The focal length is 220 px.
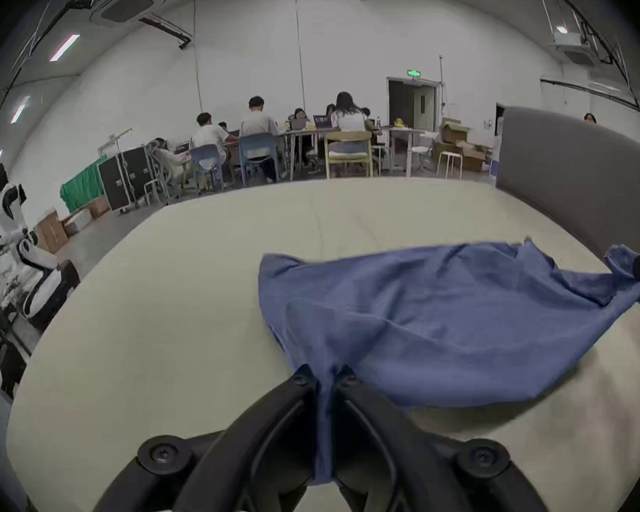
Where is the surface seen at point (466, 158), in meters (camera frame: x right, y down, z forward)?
(3.326, -2.293, 4.056)

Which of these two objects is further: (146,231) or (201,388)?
(146,231)

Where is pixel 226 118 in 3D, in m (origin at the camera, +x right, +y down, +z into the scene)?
(-2.367, -3.549, 4.663)

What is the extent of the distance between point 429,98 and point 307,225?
684.5 cm

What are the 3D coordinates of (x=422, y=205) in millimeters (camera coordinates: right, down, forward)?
(361, -183, 718)

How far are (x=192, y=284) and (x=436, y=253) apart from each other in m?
0.529

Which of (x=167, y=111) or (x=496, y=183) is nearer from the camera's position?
(x=496, y=183)

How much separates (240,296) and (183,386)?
194mm

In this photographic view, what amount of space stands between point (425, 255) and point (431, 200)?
18.35 inches

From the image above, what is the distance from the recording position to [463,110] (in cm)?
468.7

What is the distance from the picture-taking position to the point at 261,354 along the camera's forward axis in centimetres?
28.6

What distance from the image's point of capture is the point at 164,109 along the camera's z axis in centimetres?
420.5

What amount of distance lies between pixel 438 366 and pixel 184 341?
36.6 centimetres

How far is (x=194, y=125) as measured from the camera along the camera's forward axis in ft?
15.179

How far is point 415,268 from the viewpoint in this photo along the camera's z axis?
1.281 ft

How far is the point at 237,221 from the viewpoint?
28.19 inches

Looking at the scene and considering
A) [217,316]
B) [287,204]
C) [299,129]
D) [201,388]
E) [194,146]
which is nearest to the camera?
[201,388]

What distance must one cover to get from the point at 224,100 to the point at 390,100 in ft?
14.392

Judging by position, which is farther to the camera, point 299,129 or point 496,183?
point 299,129

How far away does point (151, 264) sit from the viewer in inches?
21.33

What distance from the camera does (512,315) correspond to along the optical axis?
197mm

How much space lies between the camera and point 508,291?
0.822 ft

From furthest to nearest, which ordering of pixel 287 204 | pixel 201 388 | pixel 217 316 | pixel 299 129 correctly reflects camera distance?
pixel 299 129 > pixel 287 204 > pixel 217 316 > pixel 201 388
